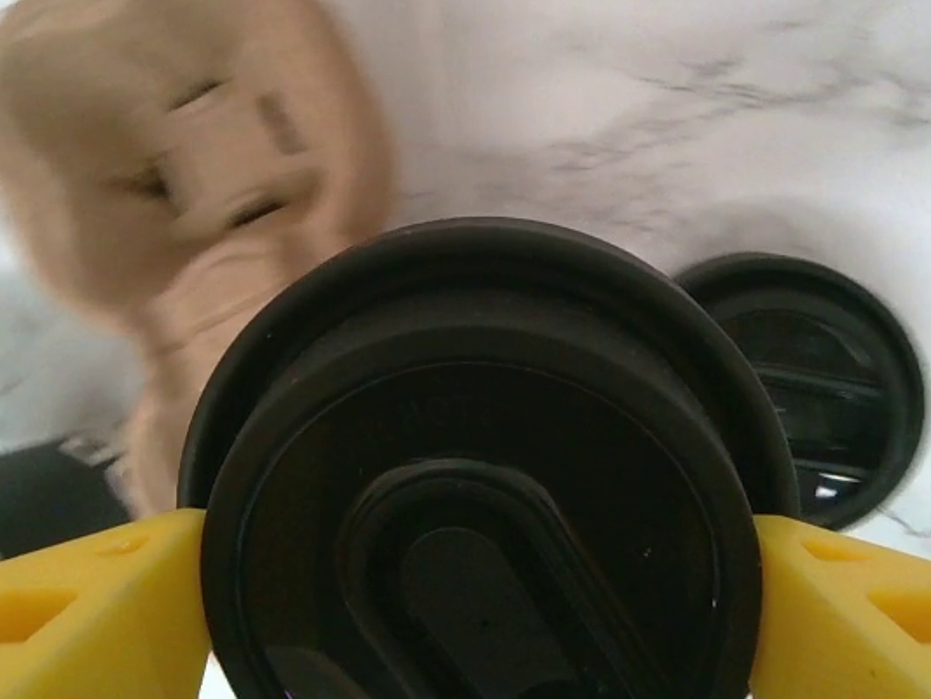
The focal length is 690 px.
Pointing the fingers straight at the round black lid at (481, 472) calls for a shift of 0.1 centimetres to the right and 1.8 centimetres up.
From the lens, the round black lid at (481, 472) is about 8.1 centimetres away.
